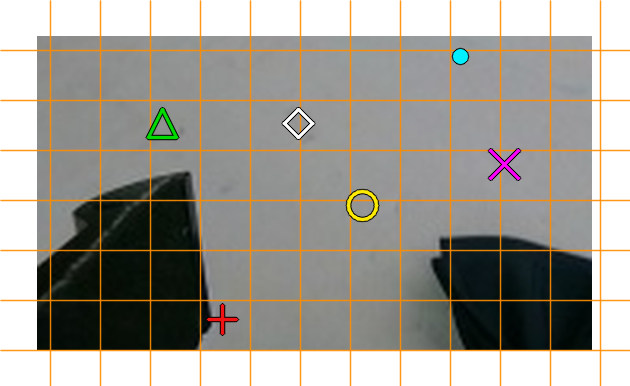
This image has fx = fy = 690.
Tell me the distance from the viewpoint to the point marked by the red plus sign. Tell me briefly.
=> It's roughly 21.0 cm from the lens.
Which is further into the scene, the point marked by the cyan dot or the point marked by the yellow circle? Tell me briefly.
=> The point marked by the cyan dot.
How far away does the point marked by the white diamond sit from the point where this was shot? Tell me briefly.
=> The depth is 25.2 cm.
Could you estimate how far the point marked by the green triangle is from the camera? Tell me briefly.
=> Depth: 25.9 cm.
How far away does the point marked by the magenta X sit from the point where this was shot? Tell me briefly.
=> 23.0 cm from the camera.
